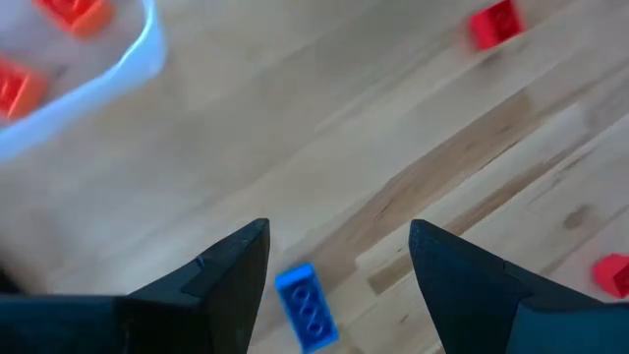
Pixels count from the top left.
Listing them right to left as the camera sees them, which should I name first, the orange block at [82, 16] or the blue block at [298, 286]?

the blue block

For someone opposite the camera, to bring the orange block at [82, 16] closer to the small red block at [610, 269], should I say move it to your left or right?

left

Quick one: tapping the blue block at [298, 286] to move it farther from the small red block at [610, 269]. left or right side, as seen in the image?

right

With scissors working up from the picture's bottom, which of the orange block at [82, 16] or the blue block at [298, 286] do they reach first?

the blue block

